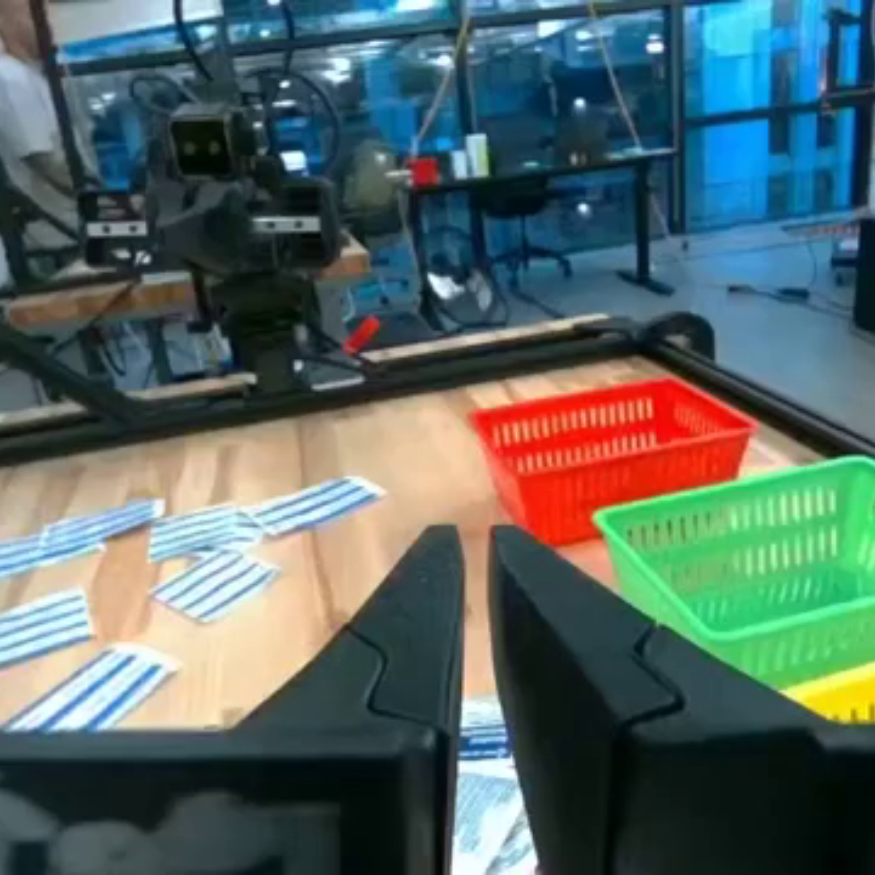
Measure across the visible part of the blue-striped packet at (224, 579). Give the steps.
Physical size ≈ 6.0 cm
Edge pixels: (175, 610), (258, 559)
Apparent size = √((258 - 175)² + (610 - 559)²) = 97 px
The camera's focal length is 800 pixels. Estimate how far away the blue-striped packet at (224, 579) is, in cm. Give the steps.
Depth = focal length · physical size / apparent size = 800 · 6.0 / 97 = 49.5 cm
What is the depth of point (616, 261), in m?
4.58
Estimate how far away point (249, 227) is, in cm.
55.2
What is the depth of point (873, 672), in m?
0.27
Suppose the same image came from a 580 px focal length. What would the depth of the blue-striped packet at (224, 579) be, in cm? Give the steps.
Depth = focal length · physical size / apparent size = 580 · 6.0 / 97 = 35.9 cm
